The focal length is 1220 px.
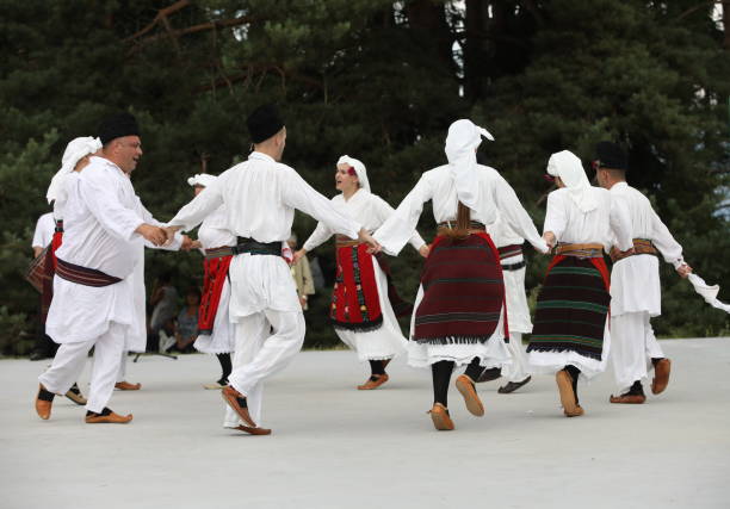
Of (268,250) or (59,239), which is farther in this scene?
(59,239)

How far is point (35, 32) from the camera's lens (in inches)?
650

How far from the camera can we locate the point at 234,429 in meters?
6.91

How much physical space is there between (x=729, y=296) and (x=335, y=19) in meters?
7.17

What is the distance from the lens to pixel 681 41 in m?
17.7

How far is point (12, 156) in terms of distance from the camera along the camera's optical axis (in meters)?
14.8

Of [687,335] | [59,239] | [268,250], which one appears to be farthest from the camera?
[687,335]

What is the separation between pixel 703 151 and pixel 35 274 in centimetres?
1085

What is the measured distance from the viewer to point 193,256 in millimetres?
15734

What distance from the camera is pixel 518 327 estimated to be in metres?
9.12

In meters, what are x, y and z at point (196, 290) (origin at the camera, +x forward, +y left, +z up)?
(14.82, 2.05, -0.44)

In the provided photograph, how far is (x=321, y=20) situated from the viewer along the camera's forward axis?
15.2 m

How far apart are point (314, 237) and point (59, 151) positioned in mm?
7525

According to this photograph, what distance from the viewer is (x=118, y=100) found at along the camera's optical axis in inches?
659

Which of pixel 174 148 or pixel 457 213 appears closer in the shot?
pixel 457 213

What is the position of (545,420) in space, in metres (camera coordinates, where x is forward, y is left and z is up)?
(7.19, -1.07, -0.98)

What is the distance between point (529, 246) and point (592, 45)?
9.68ft

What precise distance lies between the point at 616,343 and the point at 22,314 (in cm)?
862

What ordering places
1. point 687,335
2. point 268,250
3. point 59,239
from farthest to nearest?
point 687,335
point 59,239
point 268,250

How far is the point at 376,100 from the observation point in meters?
17.2

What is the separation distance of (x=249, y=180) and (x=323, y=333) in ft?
33.5

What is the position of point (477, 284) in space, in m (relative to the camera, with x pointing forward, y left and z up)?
(6.96, -0.64, -0.17)

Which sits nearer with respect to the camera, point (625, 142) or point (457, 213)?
point (457, 213)
